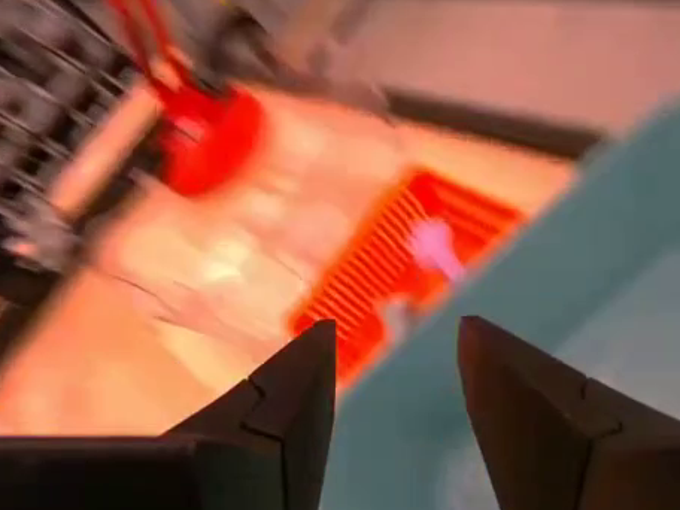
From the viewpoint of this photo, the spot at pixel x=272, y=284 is 442mm away.
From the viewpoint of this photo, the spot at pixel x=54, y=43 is 1830mm away.
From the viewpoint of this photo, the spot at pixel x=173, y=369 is 452mm away.
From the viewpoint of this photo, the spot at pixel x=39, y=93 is 1869mm away.
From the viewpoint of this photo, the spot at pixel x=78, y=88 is 1947mm away.
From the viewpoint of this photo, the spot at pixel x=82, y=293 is 583mm away.
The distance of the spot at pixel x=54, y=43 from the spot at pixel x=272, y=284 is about 1914mm.
